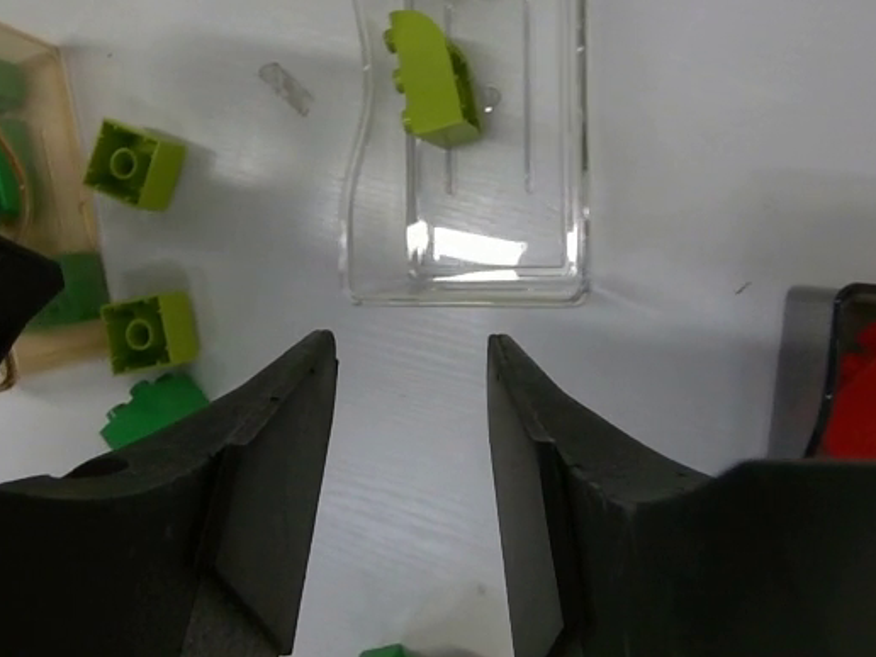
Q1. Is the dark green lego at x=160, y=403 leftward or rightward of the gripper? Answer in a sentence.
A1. The lateral correction needed for the dark green lego at x=160, y=403 is to the left.

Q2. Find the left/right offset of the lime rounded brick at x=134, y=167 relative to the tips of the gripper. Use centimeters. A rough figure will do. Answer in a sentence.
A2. The sideways correction needed to align the end effector with the lime rounded brick at x=134, y=167 is 12 cm to the left.

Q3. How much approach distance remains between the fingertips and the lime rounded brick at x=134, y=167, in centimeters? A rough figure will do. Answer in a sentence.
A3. The forward distance from the fingertips along the approach axis to the lime rounded brick at x=134, y=167 is 13 cm.

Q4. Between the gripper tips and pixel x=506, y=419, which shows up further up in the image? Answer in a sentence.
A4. In the image, the gripper tips appear further up.

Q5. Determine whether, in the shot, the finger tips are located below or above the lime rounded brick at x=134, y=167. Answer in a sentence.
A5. In the shot, the finger tips are below the lime rounded brick at x=134, y=167.

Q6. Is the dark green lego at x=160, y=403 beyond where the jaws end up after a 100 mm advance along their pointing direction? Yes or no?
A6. no

